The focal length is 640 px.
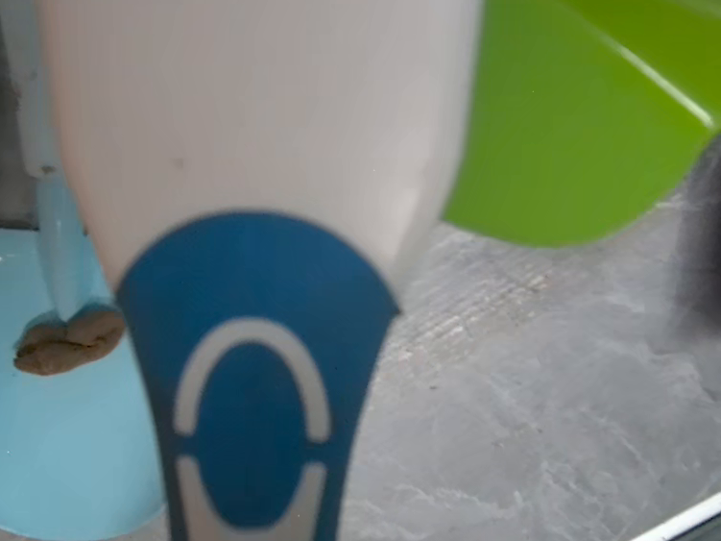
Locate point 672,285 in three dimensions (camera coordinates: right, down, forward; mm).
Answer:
(87, 5, 204)

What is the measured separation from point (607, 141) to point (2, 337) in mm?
153

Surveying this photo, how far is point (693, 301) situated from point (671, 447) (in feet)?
0.15

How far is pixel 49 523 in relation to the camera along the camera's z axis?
6.85 inches

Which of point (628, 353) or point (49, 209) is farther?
point (628, 353)

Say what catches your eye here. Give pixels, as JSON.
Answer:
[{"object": "brush", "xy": [252, 26]}]

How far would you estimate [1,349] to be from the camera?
16.5 cm

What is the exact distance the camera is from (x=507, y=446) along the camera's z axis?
0.21 meters

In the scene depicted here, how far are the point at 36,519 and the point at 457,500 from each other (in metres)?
0.13

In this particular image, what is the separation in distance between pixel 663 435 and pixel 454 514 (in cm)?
6.8

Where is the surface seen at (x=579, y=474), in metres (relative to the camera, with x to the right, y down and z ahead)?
(0.066, 0.060, 0.215)

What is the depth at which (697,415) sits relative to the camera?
21.7cm

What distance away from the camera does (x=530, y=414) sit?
0.678ft

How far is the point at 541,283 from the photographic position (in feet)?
0.65

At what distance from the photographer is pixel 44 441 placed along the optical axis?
6.79 inches

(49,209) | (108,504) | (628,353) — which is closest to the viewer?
(49,209)

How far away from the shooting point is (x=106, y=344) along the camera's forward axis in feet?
0.56

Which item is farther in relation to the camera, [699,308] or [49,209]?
[699,308]
